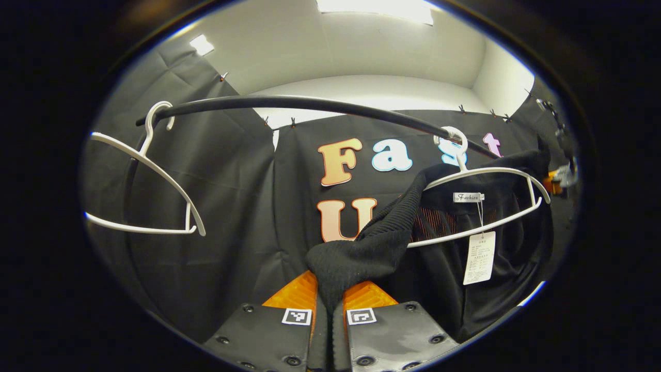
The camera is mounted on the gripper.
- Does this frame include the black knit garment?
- yes
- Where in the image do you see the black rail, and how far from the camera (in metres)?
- 310,103, 0.169 m
